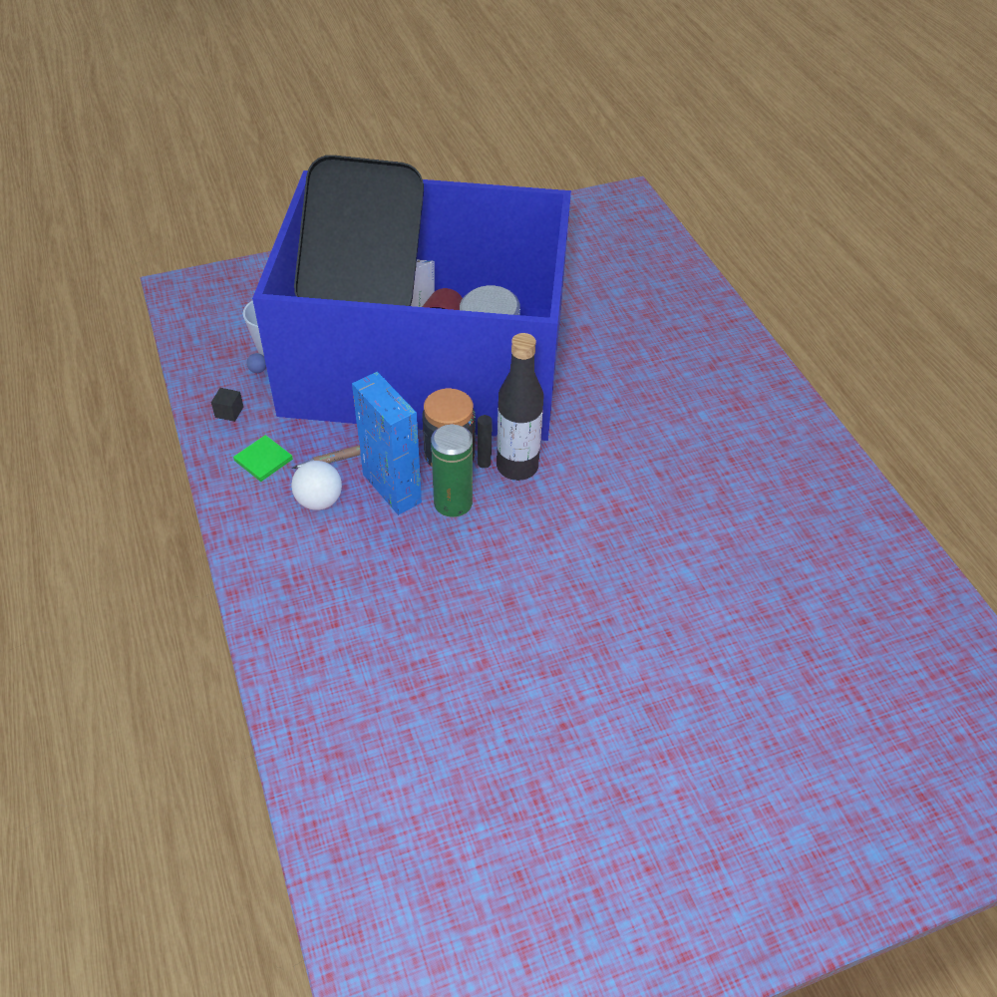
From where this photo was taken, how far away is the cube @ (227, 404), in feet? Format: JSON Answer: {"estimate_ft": 4.9}
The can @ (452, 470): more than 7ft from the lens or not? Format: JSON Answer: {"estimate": false}
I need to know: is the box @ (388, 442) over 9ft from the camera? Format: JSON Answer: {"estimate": false}
